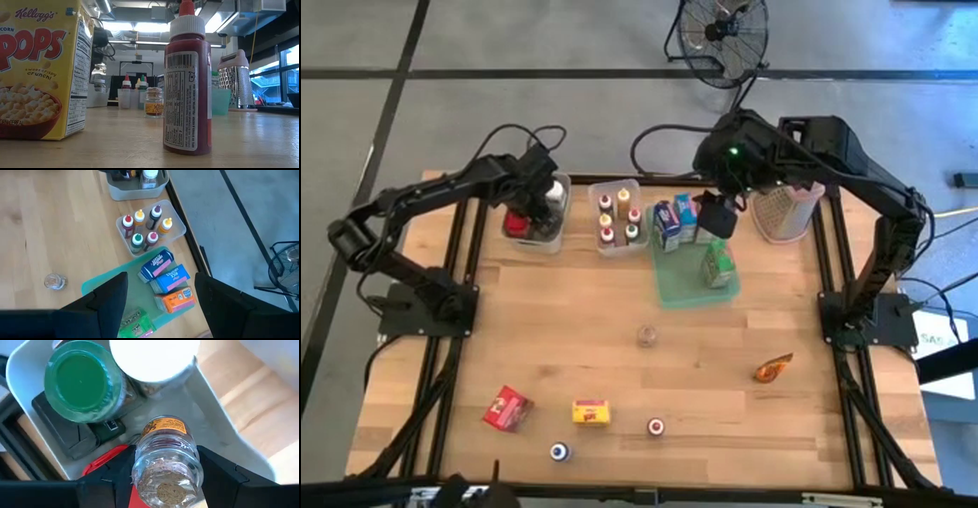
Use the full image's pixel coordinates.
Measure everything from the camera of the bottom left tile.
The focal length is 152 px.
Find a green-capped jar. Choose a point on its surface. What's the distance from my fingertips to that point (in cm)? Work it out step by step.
Where the fingertips would meet: pixel (165, 452), depth ≈ 11.0 cm
Green-capped jar: pixel (79, 379), depth ≈ 8.2 cm
Forward = object depth − fingertip depth = 8.2 − 11.0 = -2.8 cm
Right of the fingertips ≈ -4.9 cm
Down from the fingertips ≈ -4.4 cm
Straight-line distance = √(forward² + right² + down²) = √((-2.8)² + (-4.9)² + (-4.4)²) = 7.2 cm
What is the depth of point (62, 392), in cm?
8.4
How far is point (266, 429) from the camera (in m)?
0.177
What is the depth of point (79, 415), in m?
0.087
